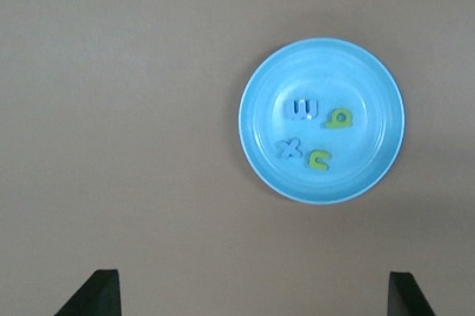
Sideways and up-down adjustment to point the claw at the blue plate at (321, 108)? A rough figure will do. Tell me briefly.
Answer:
Approximately 6 cm to the right and 5 cm up.
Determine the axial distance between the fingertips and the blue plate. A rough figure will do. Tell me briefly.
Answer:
Still 41 cm.
